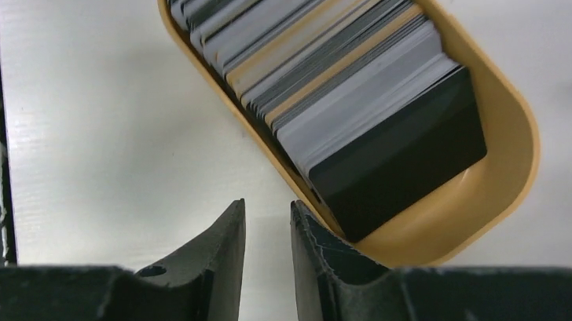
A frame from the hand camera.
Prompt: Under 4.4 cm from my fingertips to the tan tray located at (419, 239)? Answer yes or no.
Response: no

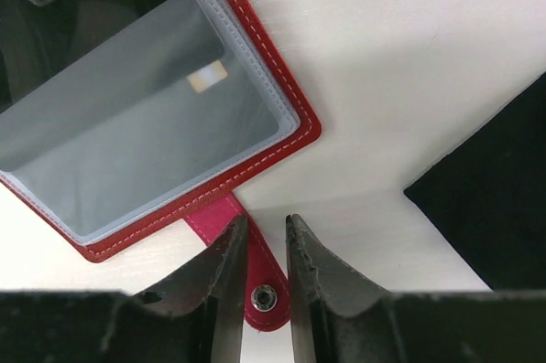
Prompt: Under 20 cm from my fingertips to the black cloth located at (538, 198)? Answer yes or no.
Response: yes

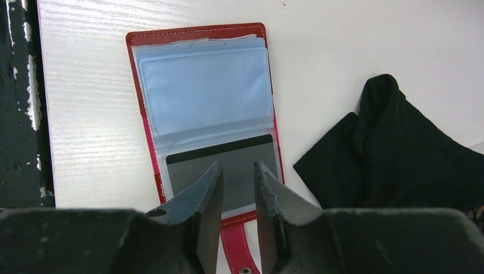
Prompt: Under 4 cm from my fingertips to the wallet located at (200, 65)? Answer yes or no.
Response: no

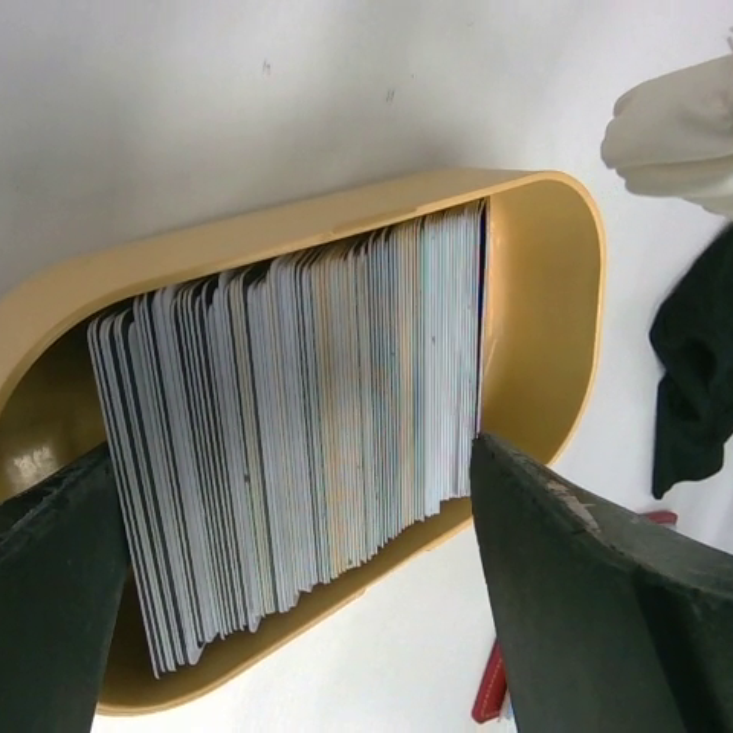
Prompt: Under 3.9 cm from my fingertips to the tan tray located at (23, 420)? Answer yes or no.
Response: no

